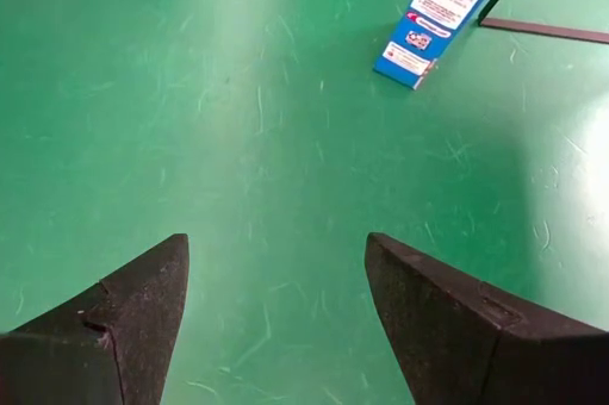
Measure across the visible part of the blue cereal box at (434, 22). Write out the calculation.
Physical size ≈ 4.0 cm
Opposite edges: (410, 4), (454, 37)
Apparent size = √((454 - 410)² + (37 - 4)²) = 55 px
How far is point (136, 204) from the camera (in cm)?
30.1
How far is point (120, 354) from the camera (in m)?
0.06
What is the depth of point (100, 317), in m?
0.06
